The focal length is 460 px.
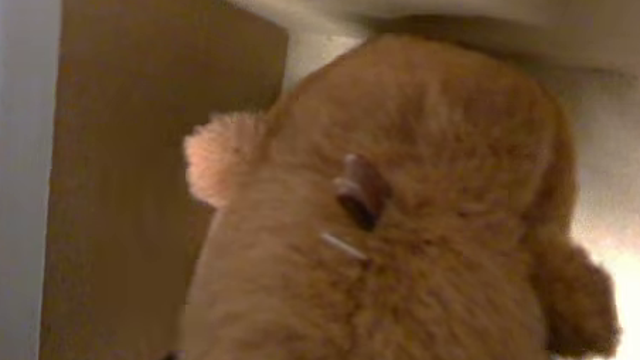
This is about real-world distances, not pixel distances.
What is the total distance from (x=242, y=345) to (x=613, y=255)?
0.121 m

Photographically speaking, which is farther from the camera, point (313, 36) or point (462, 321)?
point (313, 36)

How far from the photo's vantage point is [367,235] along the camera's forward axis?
67 millimetres

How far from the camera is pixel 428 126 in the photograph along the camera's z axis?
7.4 centimetres

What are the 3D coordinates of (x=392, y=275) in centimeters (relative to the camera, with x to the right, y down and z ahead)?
(1.0, 1.3, 6.4)

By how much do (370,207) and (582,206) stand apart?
9.9cm

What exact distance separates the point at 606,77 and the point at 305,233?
11.2cm

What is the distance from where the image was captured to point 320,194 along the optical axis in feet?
0.230

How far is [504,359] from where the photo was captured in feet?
0.207

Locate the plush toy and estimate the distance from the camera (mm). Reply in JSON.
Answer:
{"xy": [381, 250], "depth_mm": 65}

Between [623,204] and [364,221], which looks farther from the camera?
[623,204]

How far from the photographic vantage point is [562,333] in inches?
2.63

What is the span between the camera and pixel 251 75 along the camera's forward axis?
0.134 meters

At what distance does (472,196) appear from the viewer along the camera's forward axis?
7.0cm

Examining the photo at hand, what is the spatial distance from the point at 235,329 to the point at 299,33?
0.105 m

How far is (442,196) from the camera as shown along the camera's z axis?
0.069 metres

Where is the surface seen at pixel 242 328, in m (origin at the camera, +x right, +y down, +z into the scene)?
(-0.010, 0.020, 0.064)
